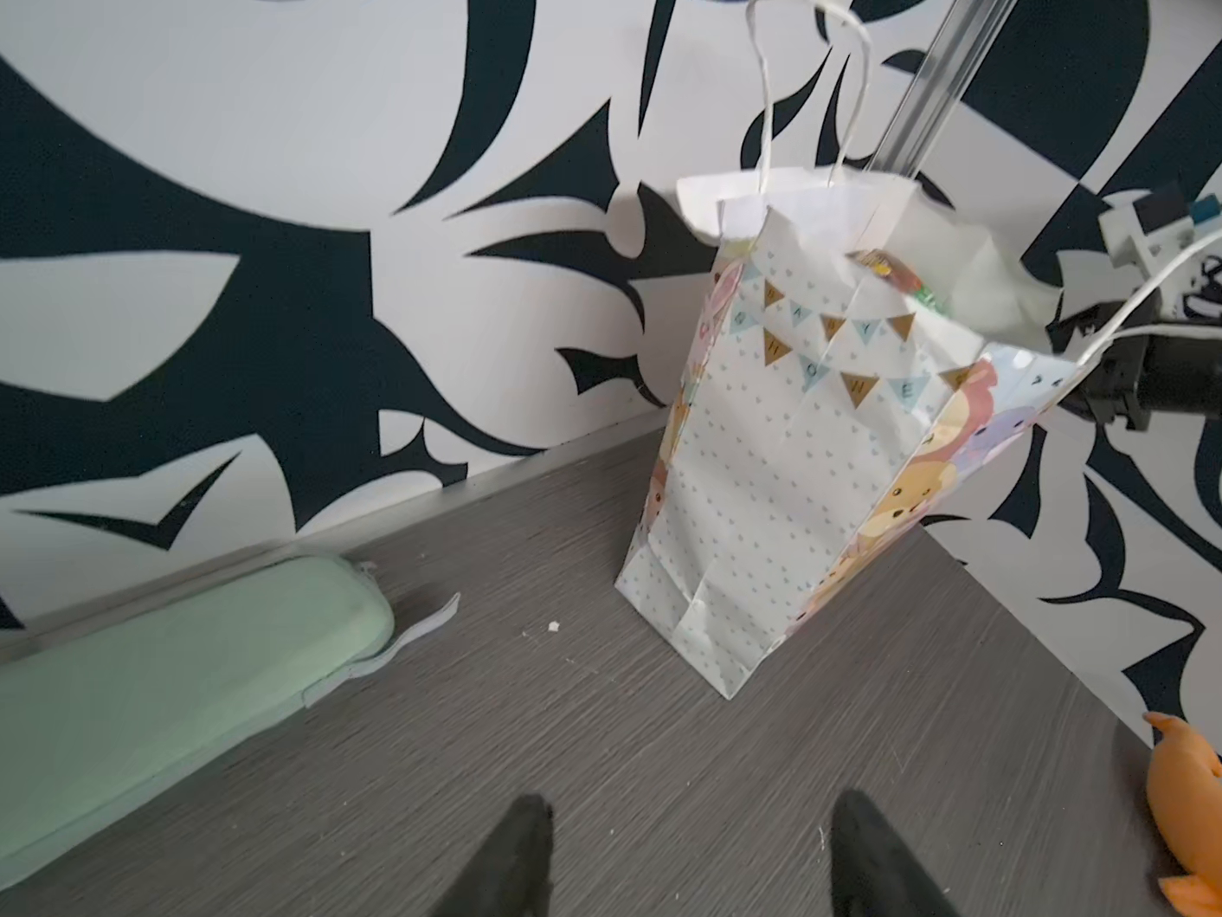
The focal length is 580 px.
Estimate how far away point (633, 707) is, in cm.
37.2
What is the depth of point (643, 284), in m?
0.462
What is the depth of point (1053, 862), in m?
0.414
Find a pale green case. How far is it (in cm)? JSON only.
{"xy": [16, 763], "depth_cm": 22.2}
